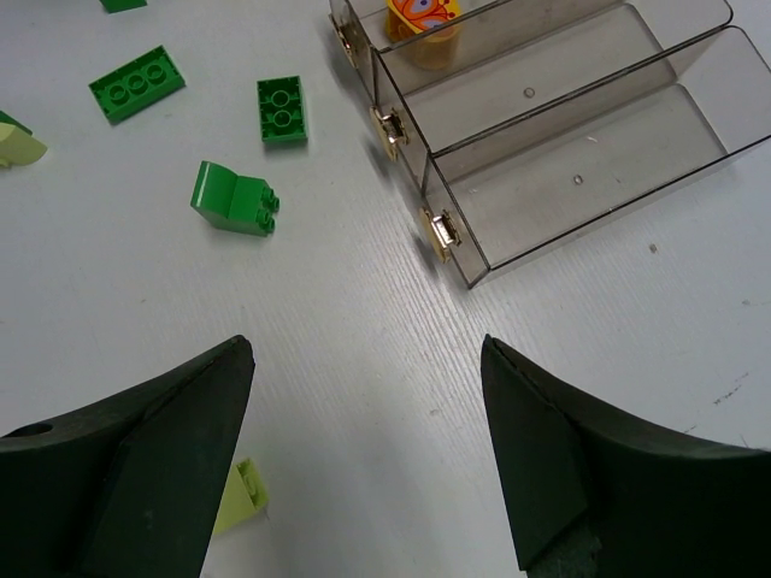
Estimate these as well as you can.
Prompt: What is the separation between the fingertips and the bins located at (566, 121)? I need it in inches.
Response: 11

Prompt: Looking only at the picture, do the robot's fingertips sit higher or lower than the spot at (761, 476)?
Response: higher

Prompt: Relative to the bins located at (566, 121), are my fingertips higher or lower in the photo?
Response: lower

